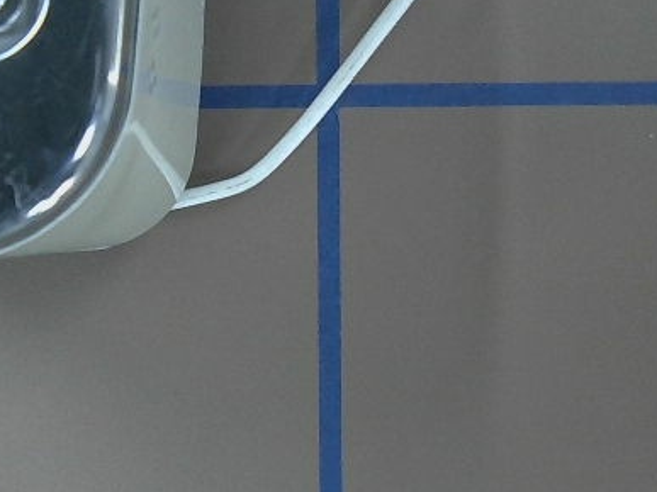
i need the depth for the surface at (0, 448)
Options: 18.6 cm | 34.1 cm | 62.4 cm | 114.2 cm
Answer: 34.1 cm
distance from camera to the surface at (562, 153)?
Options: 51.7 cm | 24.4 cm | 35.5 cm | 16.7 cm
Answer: 35.5 cm
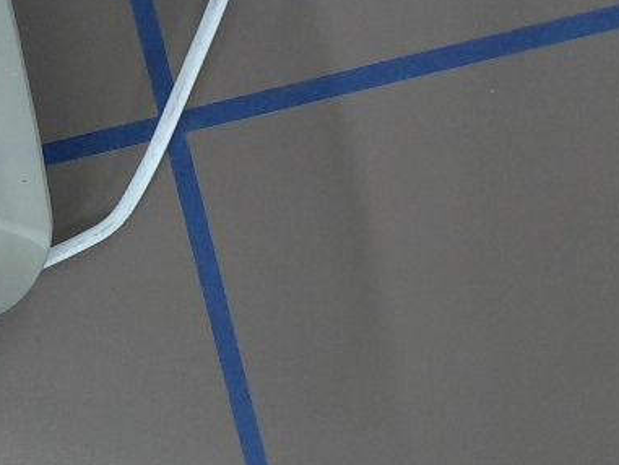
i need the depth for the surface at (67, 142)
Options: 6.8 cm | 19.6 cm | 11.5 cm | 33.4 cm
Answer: 33.4 cm
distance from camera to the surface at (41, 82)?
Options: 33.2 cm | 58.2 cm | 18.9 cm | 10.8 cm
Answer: 33.2 cm
